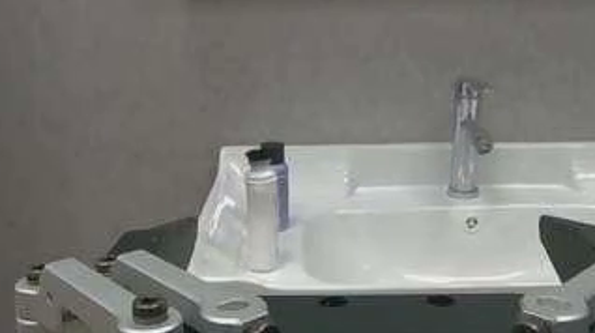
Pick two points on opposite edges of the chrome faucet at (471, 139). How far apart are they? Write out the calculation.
Actual size ≈ 18.8 cm
Edge pixels: (468, 196), (475, 80)
Size in pixels = √((475 - 468)² + (196 - 80)²) = 116 px
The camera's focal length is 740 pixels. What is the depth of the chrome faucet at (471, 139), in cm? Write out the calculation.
Distance from the camera = focal length × actual size / size in pixels = 740 × 18.8 / 116 = 119.9 cm
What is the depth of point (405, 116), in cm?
121.1
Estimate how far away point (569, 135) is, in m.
1.223
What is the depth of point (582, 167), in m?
1.202
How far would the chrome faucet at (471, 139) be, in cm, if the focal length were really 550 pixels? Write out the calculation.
Distance from the camera = focal length × actual size / size in pixels = 550 × 18.8 / 116 = 89.1 cm
